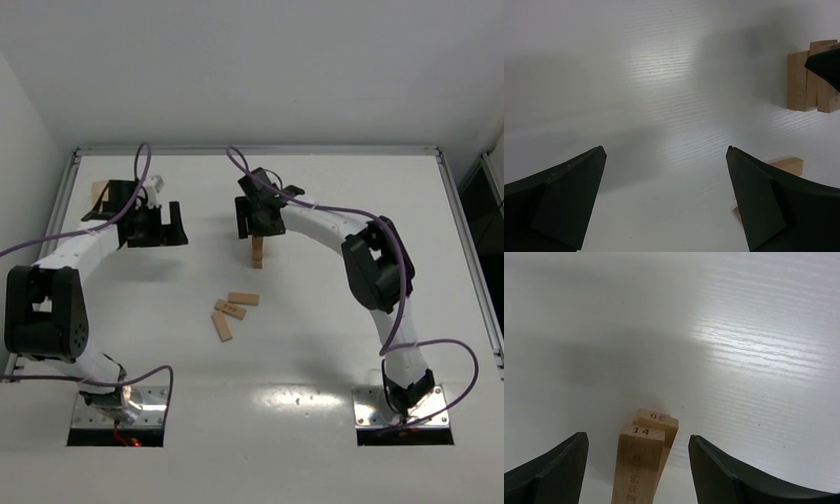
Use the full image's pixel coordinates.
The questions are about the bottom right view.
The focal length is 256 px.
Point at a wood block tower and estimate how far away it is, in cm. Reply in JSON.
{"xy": [636, 498], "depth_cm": 14.7}
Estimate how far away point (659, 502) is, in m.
0.21
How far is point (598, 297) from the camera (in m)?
0.17
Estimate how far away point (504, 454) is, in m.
0.22
